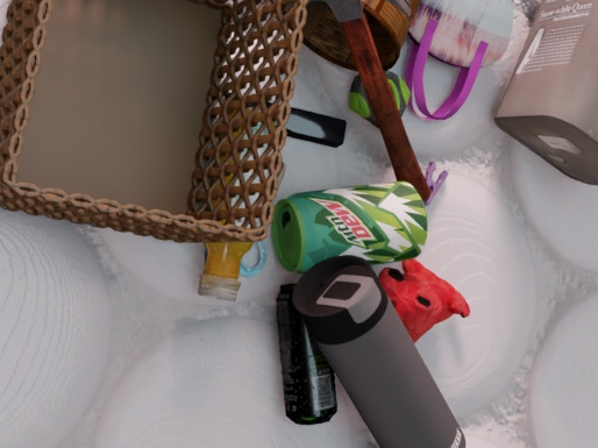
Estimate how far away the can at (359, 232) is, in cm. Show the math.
Endpoints: (270, 236), (427, 218)
Actual size ≈ 16.2 cm
Size in the image = sqrt((427 - 270)^2 + (236 - 218)^2) = 158 px
Focal length ≈ 1070 px
Distance = focal length * actual size / size in the image = 1070 * 16.2 / 158 = 109.7 cm
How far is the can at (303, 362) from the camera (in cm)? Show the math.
Endpoints: (293, 284), (307, 425)
Actual size ≈ 14.3 cm
Size in the image = sqrt((307 - 293)^2 + (425 - 284)^2) = 142 px
Distance = focal length * actual size / size in the image = 1070 * 14.3 / 142 = 107.8 cm
